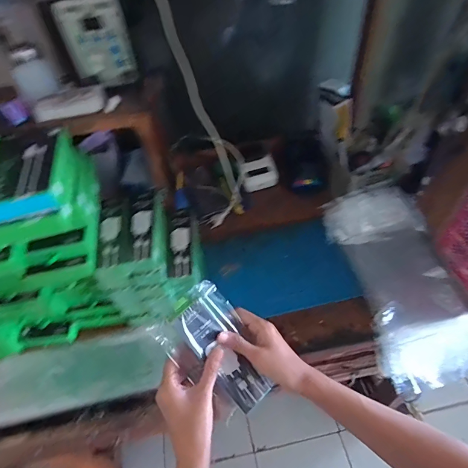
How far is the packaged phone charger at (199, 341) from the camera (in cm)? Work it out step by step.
Opposite edges: (180, 307), (260, 401)
Physical span ~ 14.9 cm
Span in the image = sqrt((260 - 180)**2 + (401 - 307)**2) = 123 px
Focal length ~ 340 px
Distance = focal length * physical span / span in the image = 340 * 14.9 / 123 = 41.2 cm
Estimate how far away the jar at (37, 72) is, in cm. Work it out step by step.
Opposite edges: (17, 44), (45, 98)
Physical span ~ 9.1 cm
Span in the image = sqrt((45 - 17)**2 + (98 - 44)**2) = 61 px
Distance = focal length * physical span / span in the image = 340 * 9.1 / 61 = 50.7 cm
